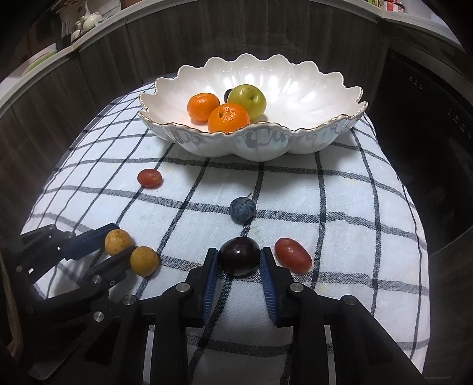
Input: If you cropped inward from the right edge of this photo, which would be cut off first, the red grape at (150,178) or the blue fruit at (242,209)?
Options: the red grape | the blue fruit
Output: the blue fruit
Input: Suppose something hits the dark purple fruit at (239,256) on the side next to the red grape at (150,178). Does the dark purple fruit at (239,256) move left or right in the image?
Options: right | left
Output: right
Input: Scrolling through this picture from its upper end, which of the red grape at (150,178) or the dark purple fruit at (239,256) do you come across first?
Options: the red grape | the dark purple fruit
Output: the red grape
